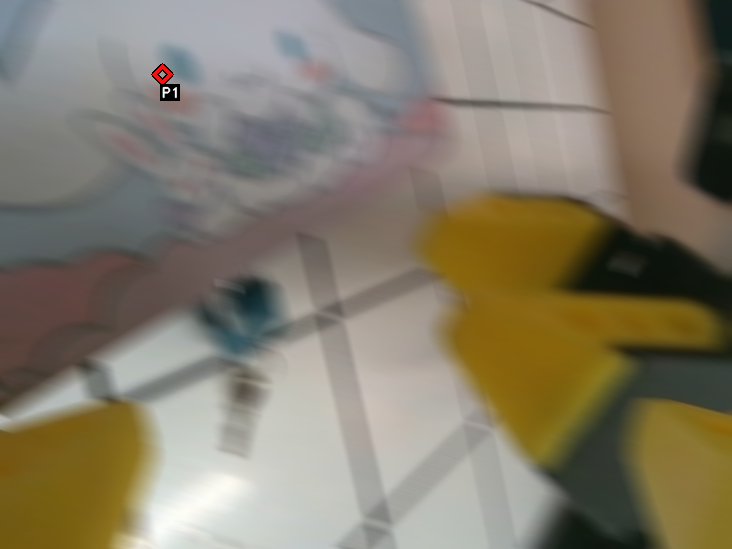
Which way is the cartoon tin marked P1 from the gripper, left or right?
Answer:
Left.
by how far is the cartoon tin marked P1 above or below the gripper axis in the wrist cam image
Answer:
55 millimetres up.
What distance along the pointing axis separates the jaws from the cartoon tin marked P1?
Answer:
39 millimetres.
